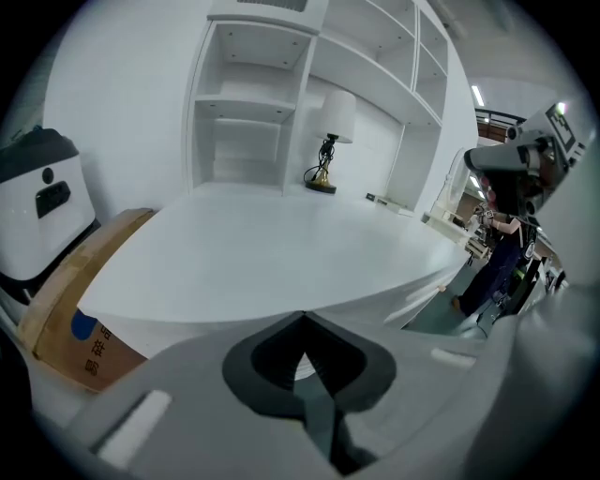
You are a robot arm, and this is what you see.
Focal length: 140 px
Please tell me the depth of the white tabletop near (280, 253) as seen from the camera. (in centimetres) Leave out the unit.
17.9
what depth is the spot at pixel (297, 276) at
(in centimetres) Leave out the unit.
15.0
The spot at pixel (214, 200) — depth (centimetres)? Leave out the unit.
30.2
